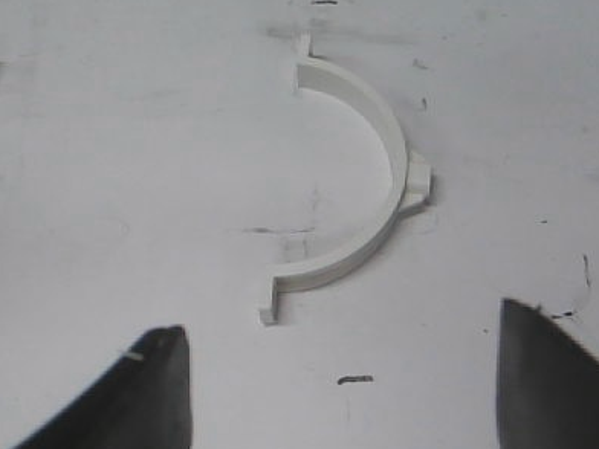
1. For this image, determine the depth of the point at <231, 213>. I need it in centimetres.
~36.6 centimetres
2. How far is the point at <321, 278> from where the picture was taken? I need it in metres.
~0.347 metres
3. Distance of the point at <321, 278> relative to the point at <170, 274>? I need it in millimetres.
~70 millimetres
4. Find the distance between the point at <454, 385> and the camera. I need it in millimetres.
~325 millimetres
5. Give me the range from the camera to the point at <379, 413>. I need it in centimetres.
~32.2 centimetres
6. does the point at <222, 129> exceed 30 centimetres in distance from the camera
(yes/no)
yes
